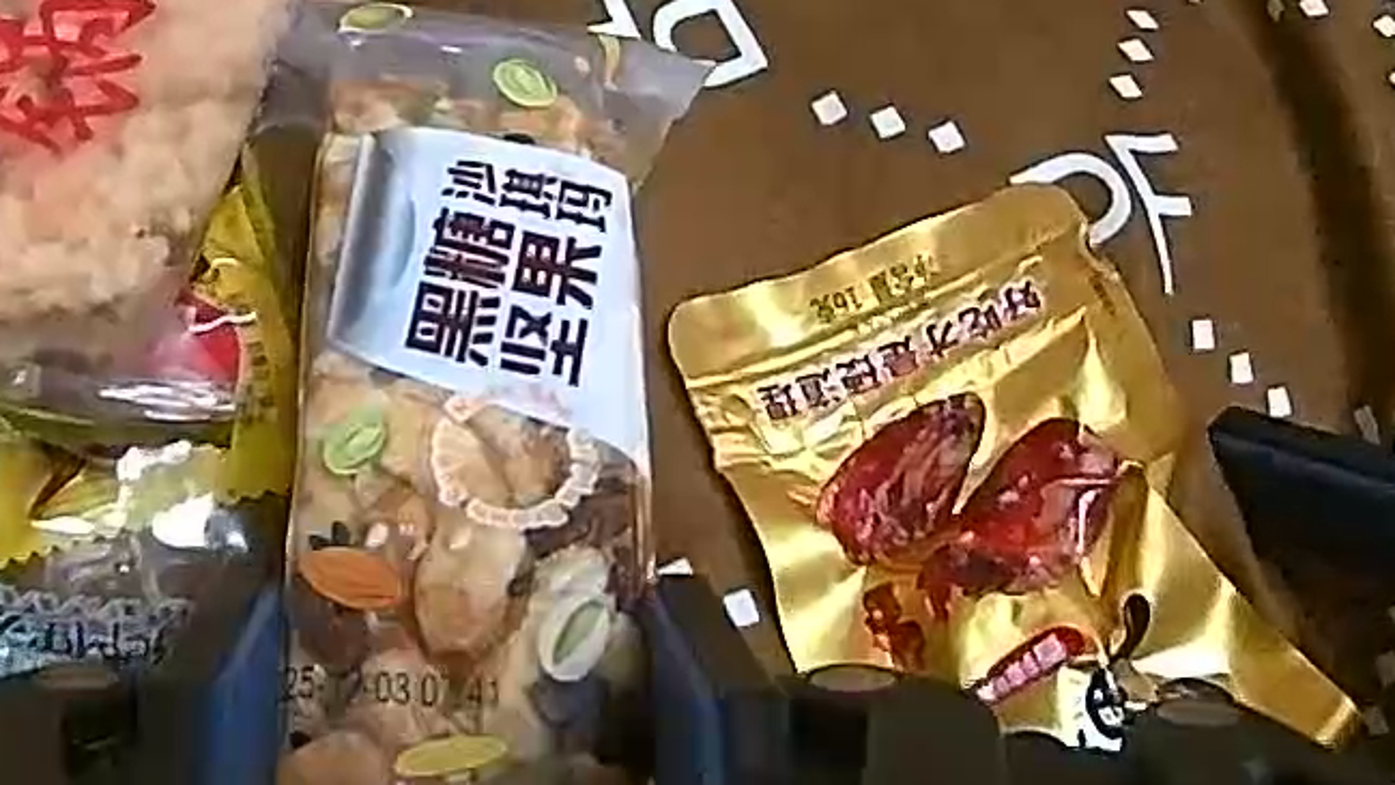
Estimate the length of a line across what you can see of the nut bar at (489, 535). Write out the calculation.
Actual span ≈ 3.3 cm
Edges: (288, 519), (648, 549)
Span in pixels = √((648 - 288)² + (549 - 519)²) = 361 px
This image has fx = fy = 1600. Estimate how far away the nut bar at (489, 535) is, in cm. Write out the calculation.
Distance from the camera = focal length × actual span / span in pixels = 1600 × 3.3 / 361 = 14.6 cm
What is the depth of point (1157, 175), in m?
0.210
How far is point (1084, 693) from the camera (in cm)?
16.9
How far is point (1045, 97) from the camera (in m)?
0.218
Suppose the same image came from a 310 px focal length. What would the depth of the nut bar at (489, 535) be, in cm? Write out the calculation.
Distance from the camera = focal length × actual span / span in pixels = 310 × 3.3 / 361 = 2.8 cm
